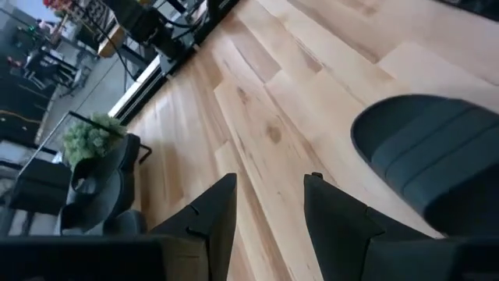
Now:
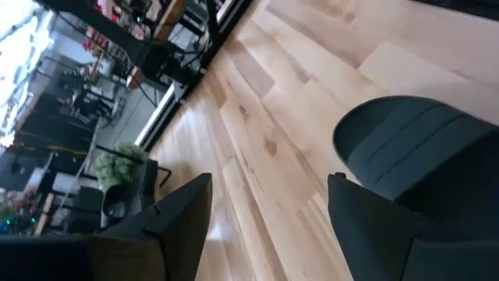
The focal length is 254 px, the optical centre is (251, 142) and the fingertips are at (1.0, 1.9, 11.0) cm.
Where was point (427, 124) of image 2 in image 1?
[466, 126]
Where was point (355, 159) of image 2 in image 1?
[381, 157]
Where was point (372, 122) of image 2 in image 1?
[398, 119]
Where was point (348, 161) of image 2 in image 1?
[371, 158]
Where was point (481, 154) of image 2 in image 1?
out of view
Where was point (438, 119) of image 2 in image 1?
[478, 123]
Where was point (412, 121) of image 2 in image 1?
[449, 121]
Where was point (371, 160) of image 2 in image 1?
[398, 160]
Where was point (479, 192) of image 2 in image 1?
out of view
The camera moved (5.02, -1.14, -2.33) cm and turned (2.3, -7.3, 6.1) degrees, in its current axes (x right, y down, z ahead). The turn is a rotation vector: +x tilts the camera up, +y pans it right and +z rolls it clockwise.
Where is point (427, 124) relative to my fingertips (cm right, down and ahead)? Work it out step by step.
Same point in image 1: (466, 126)
Lens distortion: small
Corrected for the turn = (466, 126) rotated by (-2.3, 7.3, -6.1) degrees = (525, 107)
Disparity in x = 525 - 427 = 98 px
Pixels from centre = 525 - 251 = 274 px
Depth = (focal length * move right - pixels from centre * move ahead) / disparity = (254 * 5.02 - 274 * (-2.33)) / 98 = (1275.08 - (-638.42)) / 98 = 1913.5 / 98 = 19.5 cm
Right of the camera ≈ 13.7 cm
Down from the camera ≈ -1.4 cm
Offset = (right, down, depth) - fingertips = (13.7, -1.4, 19.5) - (1.0, 1.9, 11.0) = (12.7, -3.3, 8.5) cm
Between the fingers? no
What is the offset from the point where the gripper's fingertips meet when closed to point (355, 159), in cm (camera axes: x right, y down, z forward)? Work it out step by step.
Same point in image 1: (381, 157)
Lens distortion: small
Corrected for the turn = (381, 157) rotated by (-2.3, 7.3, -6.1) degrees = (427, 152)
Disparity in x = 427 - 355 = 72 px
Pixels from centre = 427 - 251 = 176 px
Depth = (focal length * move right - pixels from centre * move ahead) / disparity = (254 * 5.02 - 176 * (-2.33)) / 72 = (1275.08 - (-410.08)) / 72 = 1685.16 / 72 = 23.4 cm
Right of the camera ≈ 9.8 cm
Down from the camera ≈ 1.6 cm
Offset = (right, down, depth) - fingertips = (9.8, 1.6, 23.4) - (1.0, 1.9, 11.0) = (8.8, -0.3, 12.4) cm
Between the fingers? no
